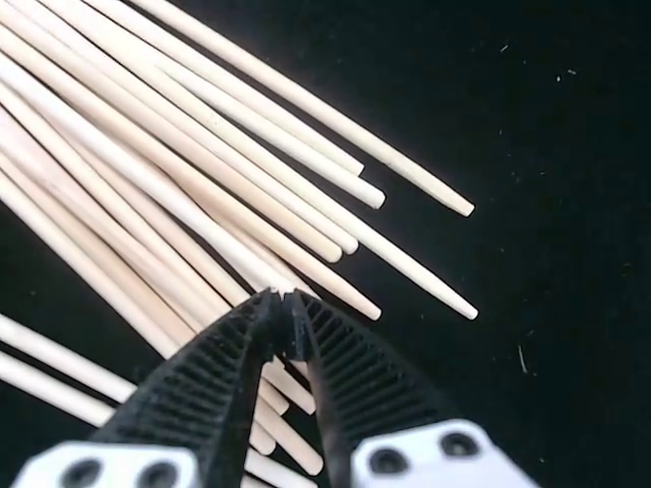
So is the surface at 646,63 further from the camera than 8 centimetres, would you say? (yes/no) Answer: Yes.
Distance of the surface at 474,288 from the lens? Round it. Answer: 15 centimetres.
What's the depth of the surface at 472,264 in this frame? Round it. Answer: 15 centimetres.
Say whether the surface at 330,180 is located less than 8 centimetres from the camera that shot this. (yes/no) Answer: No.
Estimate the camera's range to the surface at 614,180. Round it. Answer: 16 centimetres.
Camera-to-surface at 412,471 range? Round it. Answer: 7 centimetres.
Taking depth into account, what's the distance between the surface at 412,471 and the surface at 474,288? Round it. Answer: 9 centimetres.
